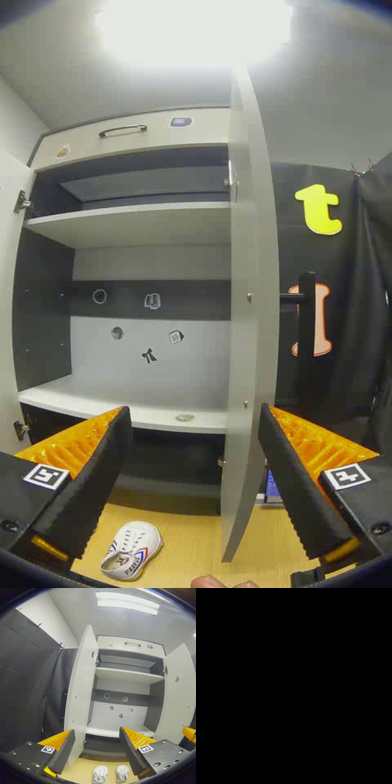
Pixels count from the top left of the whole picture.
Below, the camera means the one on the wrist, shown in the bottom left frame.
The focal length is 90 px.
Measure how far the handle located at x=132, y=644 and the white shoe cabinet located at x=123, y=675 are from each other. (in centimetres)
Somewhere around 29.8 centimetres.
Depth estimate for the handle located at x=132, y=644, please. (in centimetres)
About 57.0 centimetres.
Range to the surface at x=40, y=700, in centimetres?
I'd estimate 99.6 centimetres.
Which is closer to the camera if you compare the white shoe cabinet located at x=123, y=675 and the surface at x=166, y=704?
The closer one is the surface at x=166, y=704.
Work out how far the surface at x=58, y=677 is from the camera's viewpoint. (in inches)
Roughly 42.7 inches from the viewpoint.
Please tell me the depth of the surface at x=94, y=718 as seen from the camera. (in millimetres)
719 millimetres from the camera.
